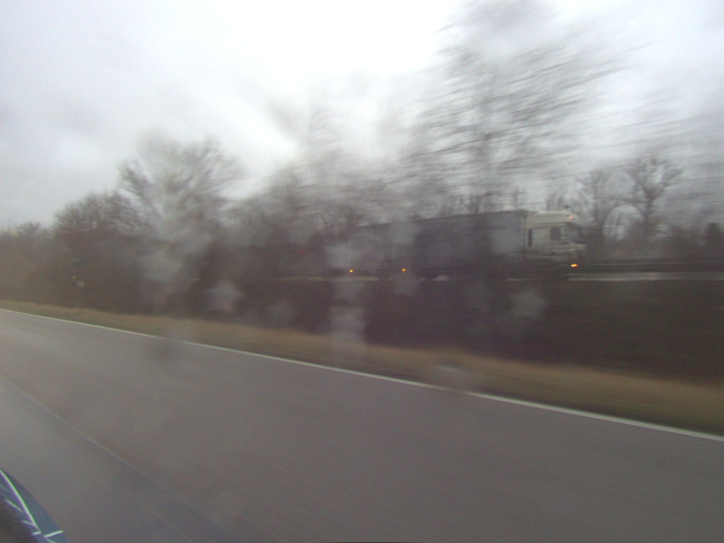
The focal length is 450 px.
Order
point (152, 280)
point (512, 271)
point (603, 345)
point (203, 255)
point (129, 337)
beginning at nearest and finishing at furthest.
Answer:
point (603, 345) < point (512, 271) < point (129, 337) < point (203, 255) < point (152, 280)

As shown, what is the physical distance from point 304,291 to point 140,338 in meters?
5.33

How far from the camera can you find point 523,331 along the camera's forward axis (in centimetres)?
994

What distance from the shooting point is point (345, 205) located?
15541 millimetres

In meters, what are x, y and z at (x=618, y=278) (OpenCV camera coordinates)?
(6.05, 0.16, 10.46)

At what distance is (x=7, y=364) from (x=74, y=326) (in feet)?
25.5

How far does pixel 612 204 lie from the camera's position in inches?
454

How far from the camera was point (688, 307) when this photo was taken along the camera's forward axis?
8260 millimetres

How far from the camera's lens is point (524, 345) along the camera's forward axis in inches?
392

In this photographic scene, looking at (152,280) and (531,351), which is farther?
(152,280)

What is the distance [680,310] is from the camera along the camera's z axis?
8.38m

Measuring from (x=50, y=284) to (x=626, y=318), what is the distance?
42.3m

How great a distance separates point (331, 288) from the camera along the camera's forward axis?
1577 cm

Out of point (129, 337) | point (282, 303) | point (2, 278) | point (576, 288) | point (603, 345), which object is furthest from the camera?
point (2, 278)

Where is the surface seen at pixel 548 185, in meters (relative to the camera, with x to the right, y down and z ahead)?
(4.32, -1.95, 10.36)

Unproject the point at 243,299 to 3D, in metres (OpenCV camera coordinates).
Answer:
(-4.47, 1.02, 17.22)

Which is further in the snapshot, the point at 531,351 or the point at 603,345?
the point at 531,351

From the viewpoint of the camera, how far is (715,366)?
295 inches

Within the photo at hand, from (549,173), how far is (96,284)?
27.1 m

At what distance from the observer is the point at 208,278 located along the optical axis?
21906mm

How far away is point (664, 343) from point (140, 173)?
3555cm

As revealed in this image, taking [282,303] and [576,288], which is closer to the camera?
[576,288]

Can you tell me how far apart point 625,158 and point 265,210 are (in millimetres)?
11632
